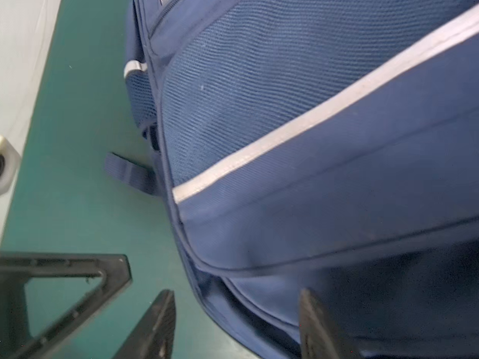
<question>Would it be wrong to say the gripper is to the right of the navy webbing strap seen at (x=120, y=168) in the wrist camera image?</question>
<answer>no</answer>
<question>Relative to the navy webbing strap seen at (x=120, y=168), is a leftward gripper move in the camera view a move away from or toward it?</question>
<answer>toward</answer>
